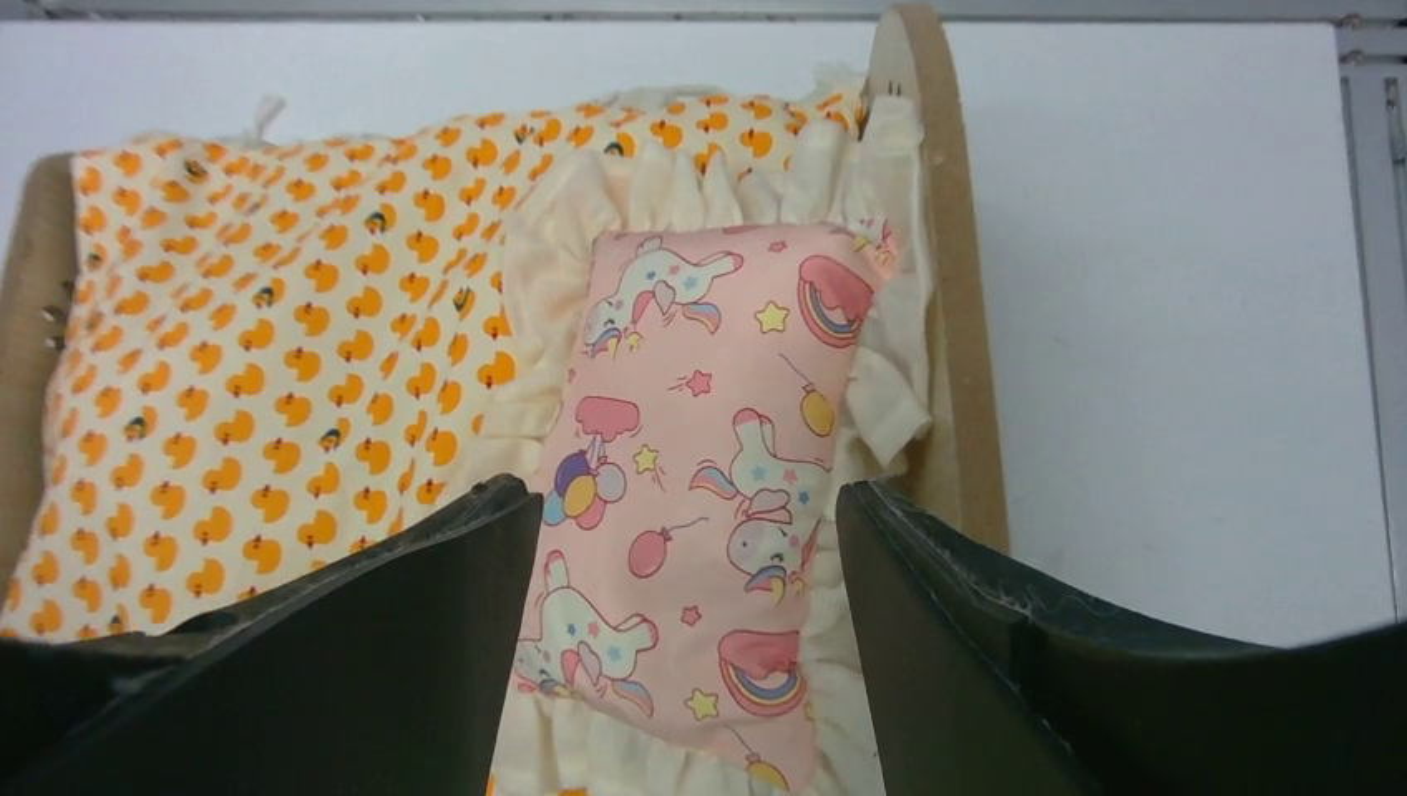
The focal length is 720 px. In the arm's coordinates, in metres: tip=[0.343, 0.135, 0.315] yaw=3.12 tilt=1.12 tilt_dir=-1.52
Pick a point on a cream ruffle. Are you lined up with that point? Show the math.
Cream ruffle: at (569, 747)
Where the gripper would land if lowered straight down: (722, 515)
Offset right in the image ≈ -0.063 m
Offset up in the image ≈ -0.082 m
Image right, in the arm's axes = (cos(yaw), sin(yaw)) = (cos(3.12), sin(3.12)) = (-1.000, 0.022)
Image up, in the arm's axes = (-sin(yaw), cos(yaw)) = (-0.022, -1.000)
Move = offset right × image right + offset up × image up = -0.063 × (-1.000, 0.022) + (-0.082) × (-0.022, -1.000) = (0.065, 0.081) m
Target = tip + move = (0.343, 0.135) + (0.065, 0.081) = (0.408, 0.216) m
Length of the move = √(0.065² + 0.081²) = 0.104 m
Lined up (within 0.02 m)? 0.104 ≥ 0.02, so no
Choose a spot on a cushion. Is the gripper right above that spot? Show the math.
Cushion: at (286, 364)
Where the gripper would land if lowered straight down: (722, 515)
Offset right in the image ≈ -0.209 m
Offset up in the image ≈ 0.075 m
Image right, in the arm's axes = (cos(yaw), sin(yaw)) = (cos(3.12), sin(3.12)) = (-1.000, 0.022)
Image up, in the arm's axes = (-sin(yaw), cos(yaw)) = (-0.022, -1.000)
Move = offset right × image right + offset up × image up = -0.209 × (-1.000, 0.022) + 0.075 × (-0.022, -1.000) = (0.207, -0.080) m
Target = tip + move = (0.343, 0.135) + (0.207, -0.080) = (0.550, 0.055) m
Length of the move = √(0.207² + (-0.080)²) = 0.222 m
Lined up (within 0.02 m)? 0.222 ≥ 0.02, so no
